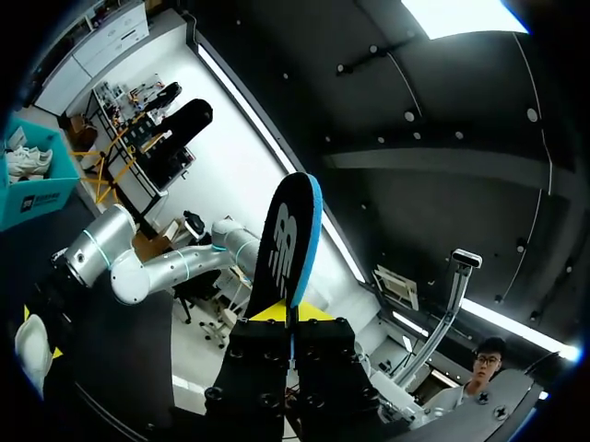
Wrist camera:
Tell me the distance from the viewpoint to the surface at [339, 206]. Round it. 3.58 meters
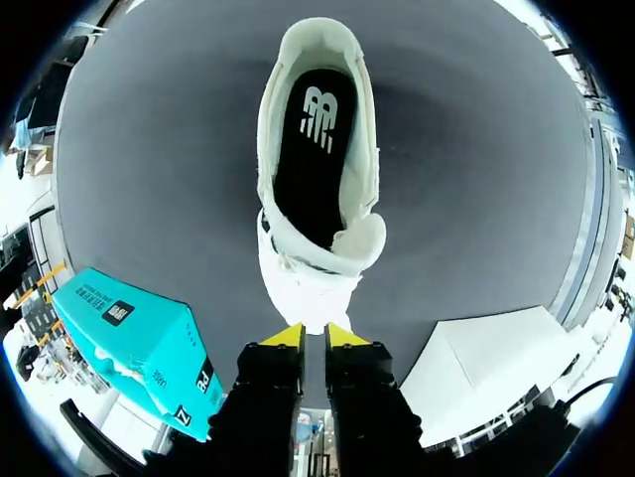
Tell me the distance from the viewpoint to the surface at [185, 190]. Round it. 0.22 meters
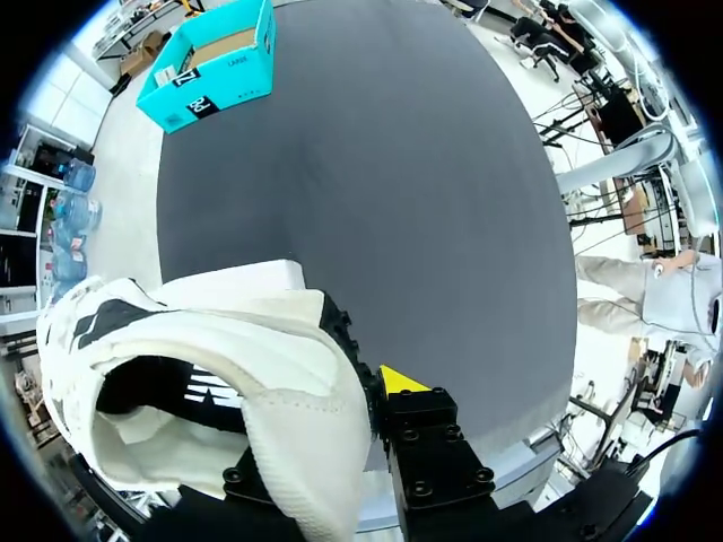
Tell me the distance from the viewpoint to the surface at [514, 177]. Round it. 0.43 meters
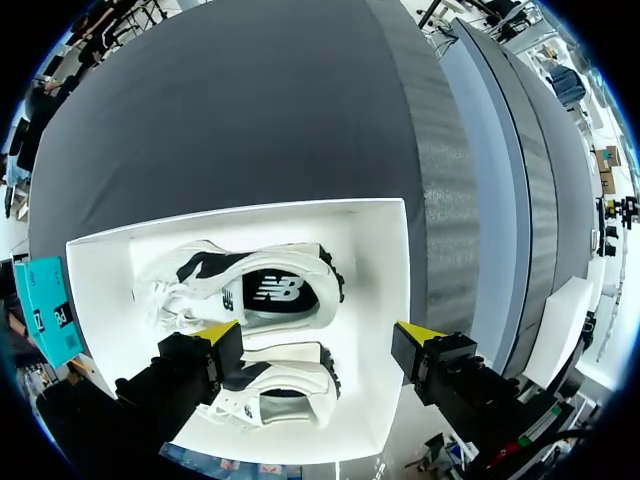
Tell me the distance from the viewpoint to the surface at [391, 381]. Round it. 0.17 meters
